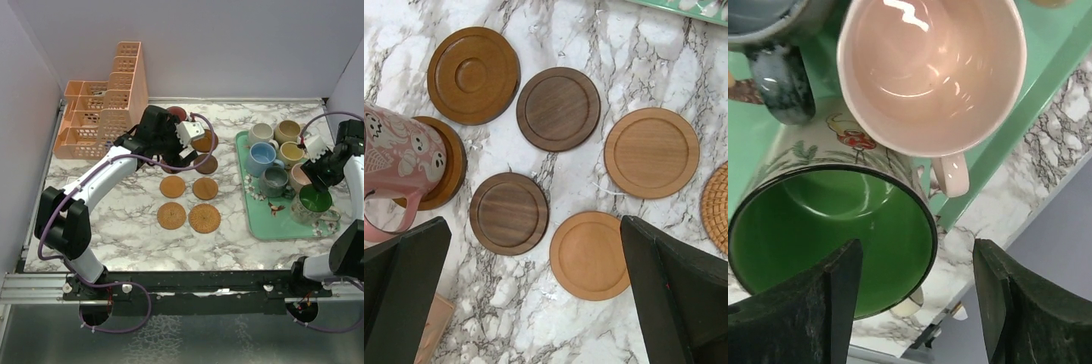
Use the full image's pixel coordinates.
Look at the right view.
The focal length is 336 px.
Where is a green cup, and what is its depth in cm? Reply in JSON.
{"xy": [829, 234], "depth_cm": 23.1}
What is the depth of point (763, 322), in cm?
6.1
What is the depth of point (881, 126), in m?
0.17
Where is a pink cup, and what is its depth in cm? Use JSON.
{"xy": [931, 69], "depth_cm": 23.2}
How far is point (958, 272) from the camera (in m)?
0.36
